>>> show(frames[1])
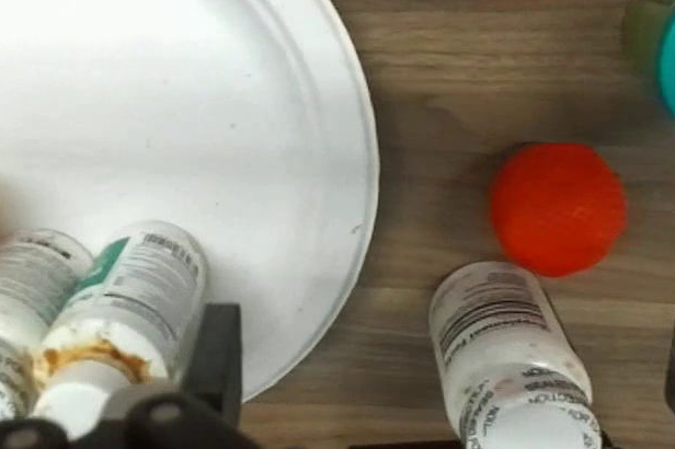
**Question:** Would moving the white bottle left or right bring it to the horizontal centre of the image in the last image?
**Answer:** left

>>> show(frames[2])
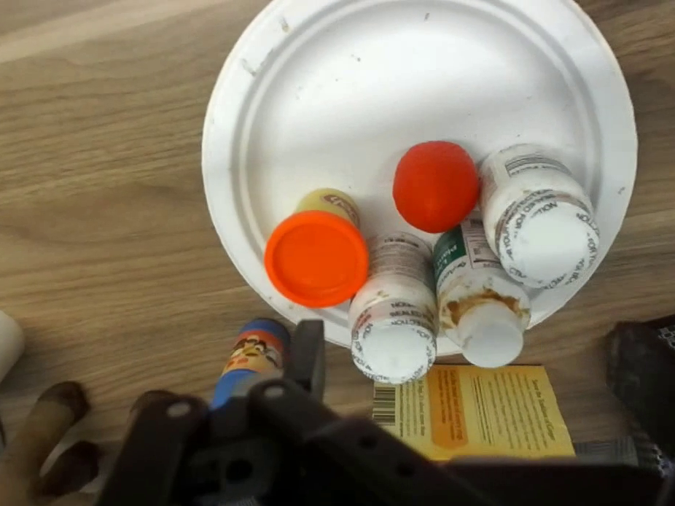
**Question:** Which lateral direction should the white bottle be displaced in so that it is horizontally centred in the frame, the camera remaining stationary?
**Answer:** left

